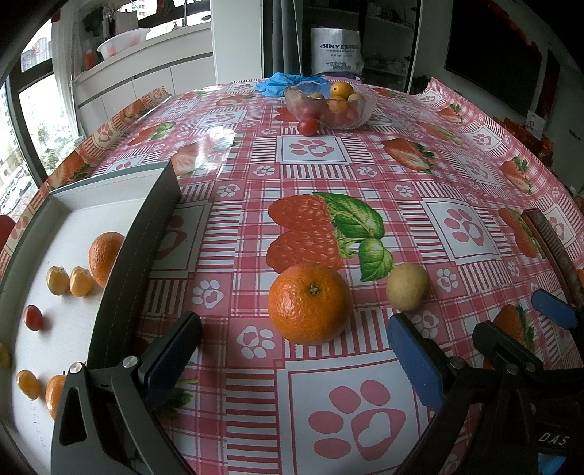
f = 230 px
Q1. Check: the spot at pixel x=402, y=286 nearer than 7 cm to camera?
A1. No.

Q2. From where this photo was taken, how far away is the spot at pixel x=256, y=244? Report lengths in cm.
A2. 14.6 cm.

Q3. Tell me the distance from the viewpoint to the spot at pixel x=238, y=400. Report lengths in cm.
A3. 8.9 cm.

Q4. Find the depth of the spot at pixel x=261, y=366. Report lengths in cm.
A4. 10.0 cm.

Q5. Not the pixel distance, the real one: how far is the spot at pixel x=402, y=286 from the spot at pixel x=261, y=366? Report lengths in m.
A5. 0.082 m.

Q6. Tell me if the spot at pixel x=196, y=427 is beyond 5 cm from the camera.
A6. Yes.

